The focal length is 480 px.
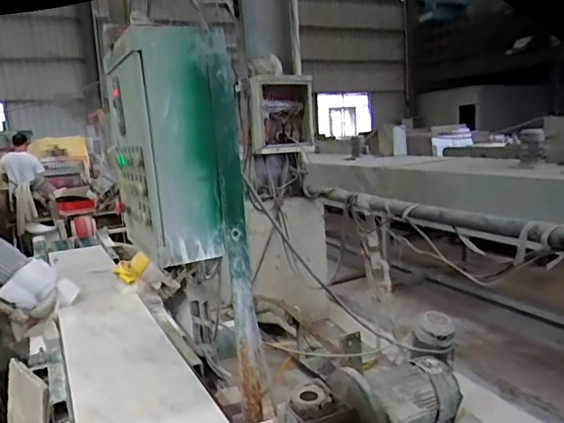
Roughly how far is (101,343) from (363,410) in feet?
3.266

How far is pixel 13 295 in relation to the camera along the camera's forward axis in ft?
5.845

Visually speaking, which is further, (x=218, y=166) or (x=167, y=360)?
(x=167, y=360)

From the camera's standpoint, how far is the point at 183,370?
1325mm

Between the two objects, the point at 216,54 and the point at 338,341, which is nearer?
the point at 216,54

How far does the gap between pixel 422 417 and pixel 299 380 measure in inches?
66.14

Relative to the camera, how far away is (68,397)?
3.976 ft

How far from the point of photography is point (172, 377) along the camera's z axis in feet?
4.248

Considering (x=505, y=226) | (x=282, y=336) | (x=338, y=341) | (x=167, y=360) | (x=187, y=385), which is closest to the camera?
(x=187, y=385)

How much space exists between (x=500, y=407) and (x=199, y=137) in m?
2.106

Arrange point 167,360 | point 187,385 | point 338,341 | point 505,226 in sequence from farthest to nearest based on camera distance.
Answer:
1. point 338,341
2. point 505,226
3. point 167,360
4. point 187,385

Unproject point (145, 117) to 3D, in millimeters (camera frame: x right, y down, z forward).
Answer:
(-281, -194, 989)

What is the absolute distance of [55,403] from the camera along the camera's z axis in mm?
1216

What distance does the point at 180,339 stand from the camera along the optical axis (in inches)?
61.99

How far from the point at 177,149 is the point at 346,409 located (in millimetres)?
636

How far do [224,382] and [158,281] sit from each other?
70.6 centimetres

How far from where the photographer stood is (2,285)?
1.779 metres

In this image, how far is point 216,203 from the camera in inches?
42.19

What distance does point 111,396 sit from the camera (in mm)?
1213

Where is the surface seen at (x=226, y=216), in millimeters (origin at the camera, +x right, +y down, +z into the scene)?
(-124, 11, 1085)

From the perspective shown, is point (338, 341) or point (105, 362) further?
point (338, 341)

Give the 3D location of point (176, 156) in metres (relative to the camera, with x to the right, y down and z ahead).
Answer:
(-0.223, -0.117, 1.016)

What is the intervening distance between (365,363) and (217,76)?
1904 mm
